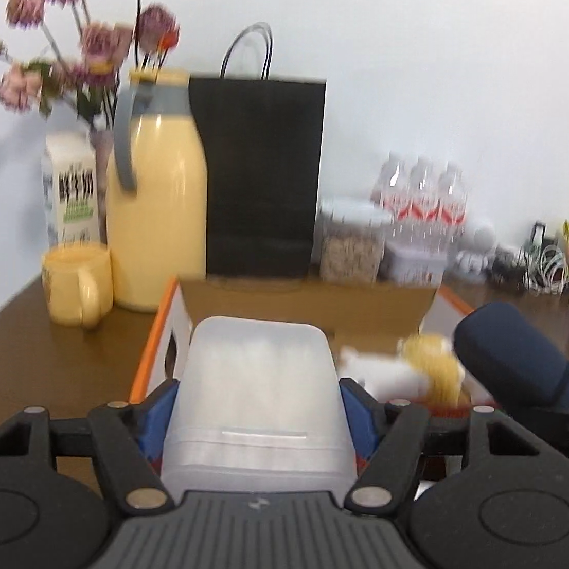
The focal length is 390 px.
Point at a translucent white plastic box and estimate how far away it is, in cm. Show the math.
Pixel: (261, 389)
Edges: (172, 408), (344, 412)
Apparent span = √((344 - 172)² + (412 - 408)²) = 172 px
Physical span ≈ 5.7 cm
Distance = focal length · physical span / apparent span = 390 · 5.7 / 172 = 12.9 cm
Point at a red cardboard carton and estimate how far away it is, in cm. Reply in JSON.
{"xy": [165, 344], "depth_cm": 32.8}
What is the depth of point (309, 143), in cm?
56.0
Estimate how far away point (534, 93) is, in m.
0.613
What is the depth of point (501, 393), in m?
0.173
